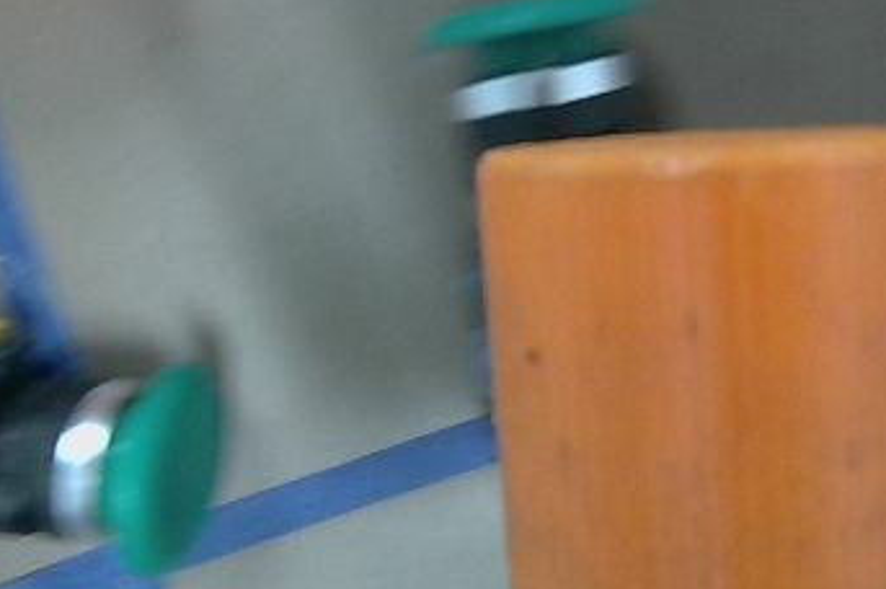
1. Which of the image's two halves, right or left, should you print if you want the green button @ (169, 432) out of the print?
right
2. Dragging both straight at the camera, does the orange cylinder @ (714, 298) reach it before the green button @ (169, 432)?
yes
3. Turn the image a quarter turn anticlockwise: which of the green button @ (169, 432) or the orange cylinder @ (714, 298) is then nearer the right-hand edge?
the green button
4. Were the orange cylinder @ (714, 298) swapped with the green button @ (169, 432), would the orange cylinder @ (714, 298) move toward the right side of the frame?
no
